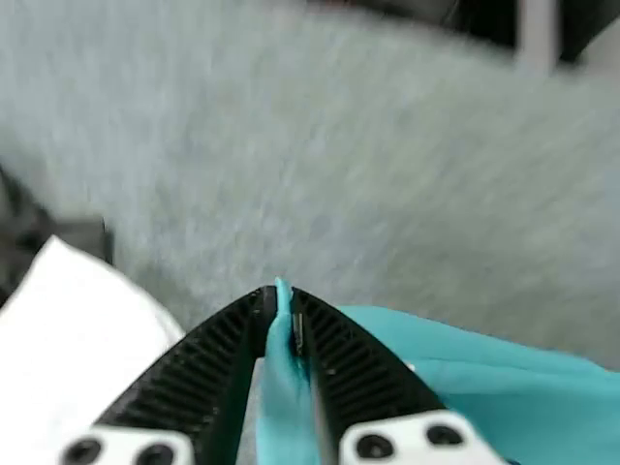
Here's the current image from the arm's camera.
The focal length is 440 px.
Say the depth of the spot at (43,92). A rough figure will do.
~31 cm.
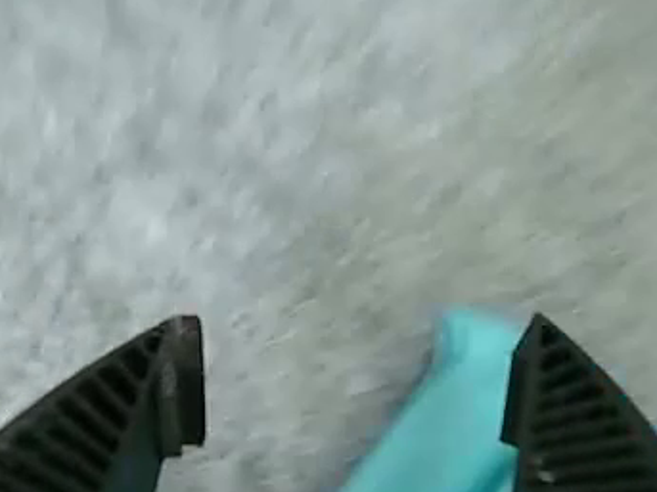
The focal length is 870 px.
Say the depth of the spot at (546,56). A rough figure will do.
~17 cm.
